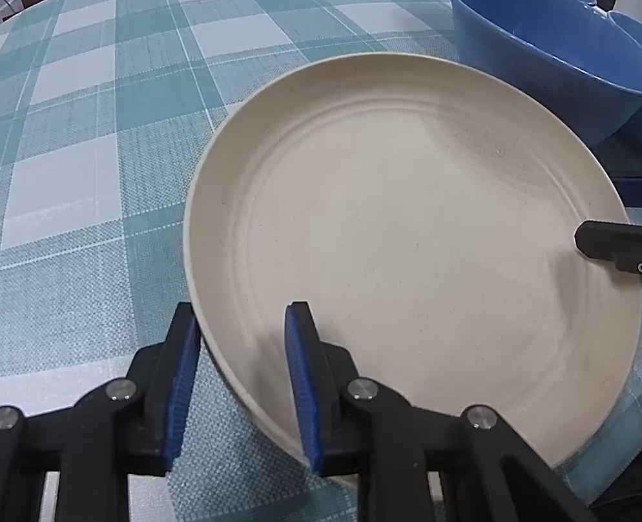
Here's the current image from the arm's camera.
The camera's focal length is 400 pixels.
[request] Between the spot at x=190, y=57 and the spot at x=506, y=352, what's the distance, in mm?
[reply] 299 millimetres
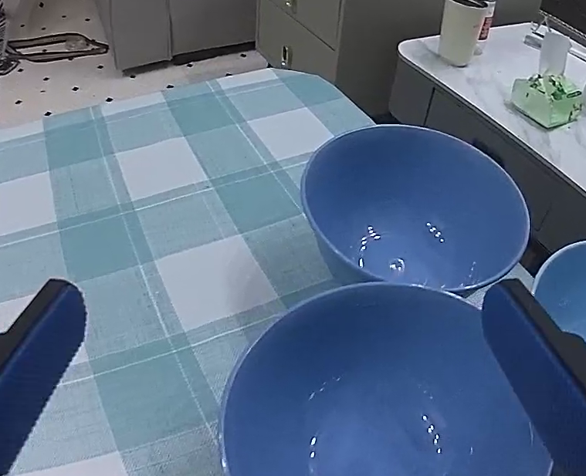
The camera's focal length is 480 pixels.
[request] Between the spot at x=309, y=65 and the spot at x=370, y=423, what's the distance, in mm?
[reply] 956 millimetres
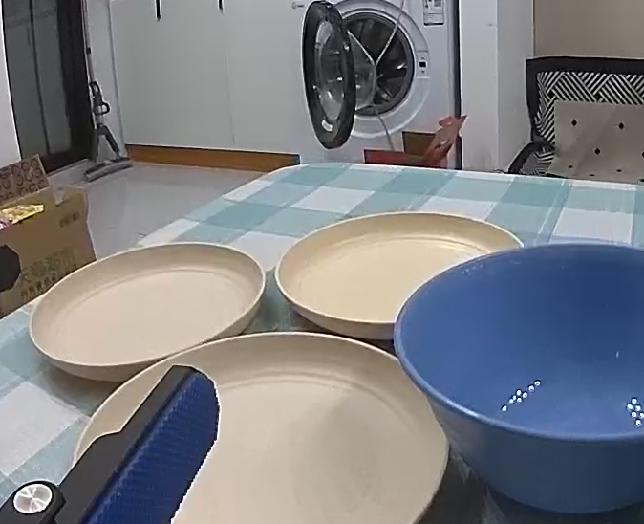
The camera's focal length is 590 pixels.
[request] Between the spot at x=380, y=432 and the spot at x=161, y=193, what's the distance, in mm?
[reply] 2251 millimetres
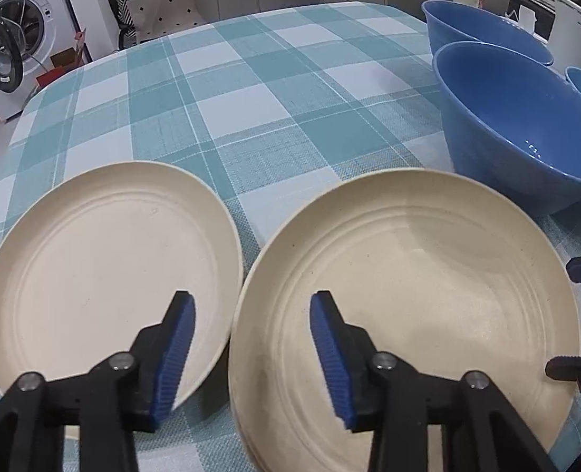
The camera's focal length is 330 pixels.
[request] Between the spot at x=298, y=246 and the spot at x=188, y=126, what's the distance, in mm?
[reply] 185 millimetres
